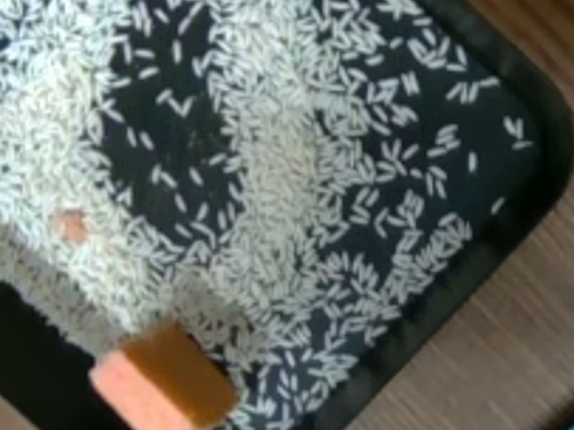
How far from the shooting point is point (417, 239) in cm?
30.1

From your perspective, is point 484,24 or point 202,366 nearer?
point 484,24

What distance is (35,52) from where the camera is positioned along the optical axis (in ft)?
1.08

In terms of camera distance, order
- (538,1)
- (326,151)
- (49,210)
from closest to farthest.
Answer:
(538,1) → (326,151) → (49,210)

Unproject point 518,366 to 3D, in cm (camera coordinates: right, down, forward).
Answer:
(7.8, 5.1, 29.9)

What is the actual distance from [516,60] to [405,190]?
0.05 m

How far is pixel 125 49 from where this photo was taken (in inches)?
12.61

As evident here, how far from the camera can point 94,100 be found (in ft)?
1.07

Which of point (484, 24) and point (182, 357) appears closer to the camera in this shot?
point (484, 24)

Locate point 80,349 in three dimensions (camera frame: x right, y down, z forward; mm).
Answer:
(-72, 48, 337)

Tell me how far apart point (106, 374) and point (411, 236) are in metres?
0.11

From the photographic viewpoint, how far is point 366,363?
31.0cm

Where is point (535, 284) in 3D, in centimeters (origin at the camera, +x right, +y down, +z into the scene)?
(8.2, 2.3, 29.4)

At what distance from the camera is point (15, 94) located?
1.092ft

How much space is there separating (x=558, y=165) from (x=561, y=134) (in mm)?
10

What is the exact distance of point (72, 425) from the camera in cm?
31.1

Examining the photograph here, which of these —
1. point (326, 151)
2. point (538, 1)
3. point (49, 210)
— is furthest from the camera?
point (49, 210)

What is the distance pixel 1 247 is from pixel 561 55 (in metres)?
0.20

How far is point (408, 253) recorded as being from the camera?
0.990 feet

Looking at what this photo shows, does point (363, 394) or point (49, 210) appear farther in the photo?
point (49, 210)

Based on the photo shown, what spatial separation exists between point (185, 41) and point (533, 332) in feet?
0.49

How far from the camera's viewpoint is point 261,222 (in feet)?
1.03

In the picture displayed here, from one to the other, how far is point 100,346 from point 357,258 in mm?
99
